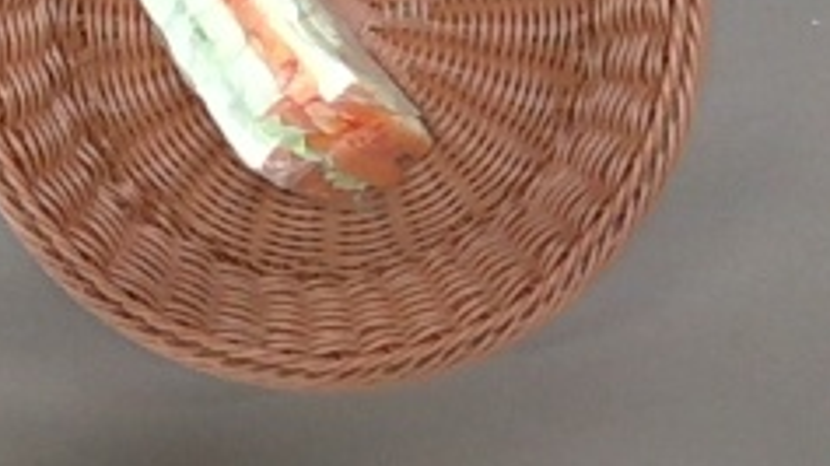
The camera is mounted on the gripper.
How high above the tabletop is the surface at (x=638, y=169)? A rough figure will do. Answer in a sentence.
Measured up from the tabletop, the surface at (x=638, y=169) is at 2 inches.
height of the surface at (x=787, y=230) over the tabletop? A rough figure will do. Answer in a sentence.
The surface at (x=787, y=230) is 0 inches above the tabletop.
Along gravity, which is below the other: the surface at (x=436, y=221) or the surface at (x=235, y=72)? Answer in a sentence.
Of the surface at (x=436, y=221) and the surface at (x=235, y=72), the surface at (x=436, y=221) is lower.
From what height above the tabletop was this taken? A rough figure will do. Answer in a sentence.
The lens's height over the tabletop is 23 inches.
